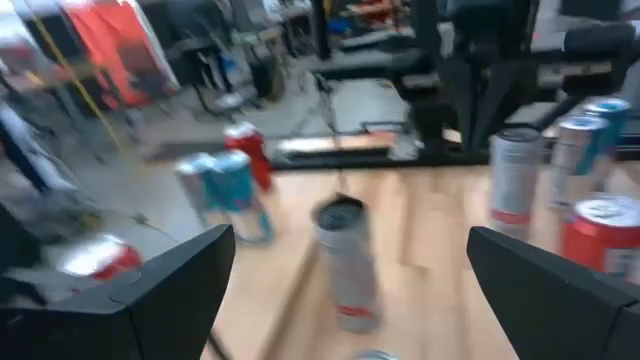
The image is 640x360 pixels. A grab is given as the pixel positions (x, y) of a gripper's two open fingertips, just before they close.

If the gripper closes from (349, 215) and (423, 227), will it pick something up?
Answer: No

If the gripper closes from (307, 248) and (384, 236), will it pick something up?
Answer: Yes

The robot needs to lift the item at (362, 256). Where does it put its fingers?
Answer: [[308, 242], [381, 228]]

